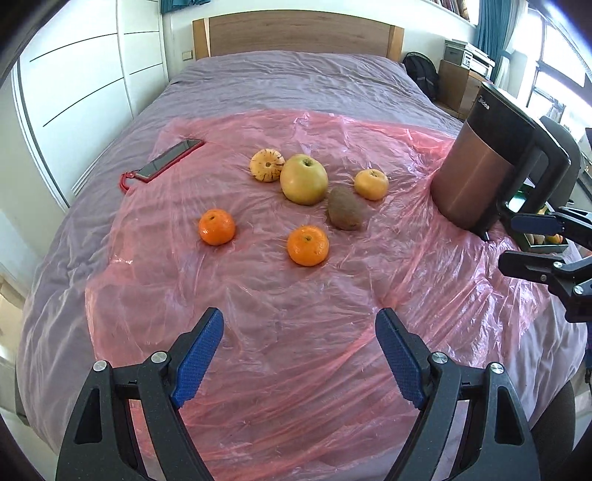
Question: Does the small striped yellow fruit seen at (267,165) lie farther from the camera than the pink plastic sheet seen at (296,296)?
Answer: Yes

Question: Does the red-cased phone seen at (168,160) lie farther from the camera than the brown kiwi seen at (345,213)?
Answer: Yes

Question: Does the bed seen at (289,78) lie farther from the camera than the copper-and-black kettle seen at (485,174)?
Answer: Yes

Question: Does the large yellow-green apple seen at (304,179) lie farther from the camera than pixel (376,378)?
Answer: Yes

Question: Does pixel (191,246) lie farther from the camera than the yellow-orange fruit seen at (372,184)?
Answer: No

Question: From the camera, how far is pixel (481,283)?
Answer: 22.6 cm

